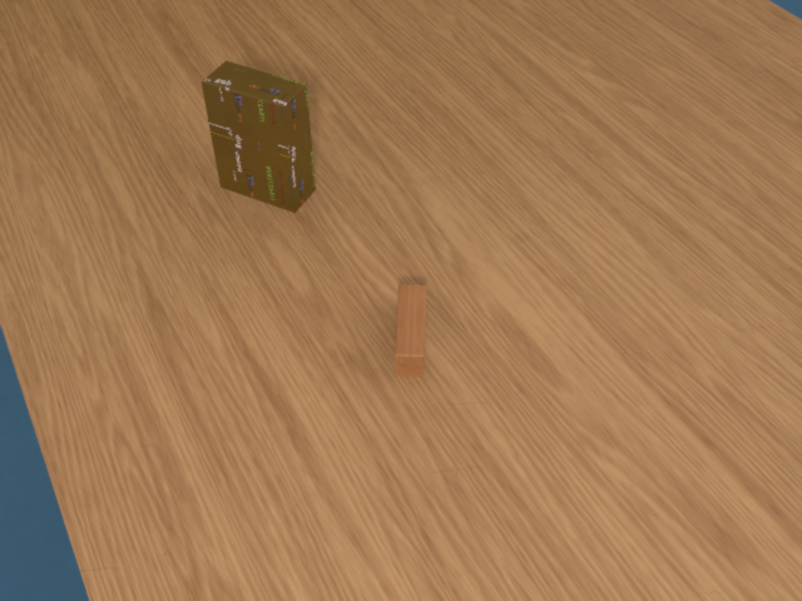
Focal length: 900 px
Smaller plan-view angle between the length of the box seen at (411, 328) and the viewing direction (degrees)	2
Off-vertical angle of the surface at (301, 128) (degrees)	0
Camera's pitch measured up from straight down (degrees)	44
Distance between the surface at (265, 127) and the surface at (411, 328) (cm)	18.5
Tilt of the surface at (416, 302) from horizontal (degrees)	0
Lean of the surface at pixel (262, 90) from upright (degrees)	90
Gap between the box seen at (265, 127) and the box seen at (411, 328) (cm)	12.4
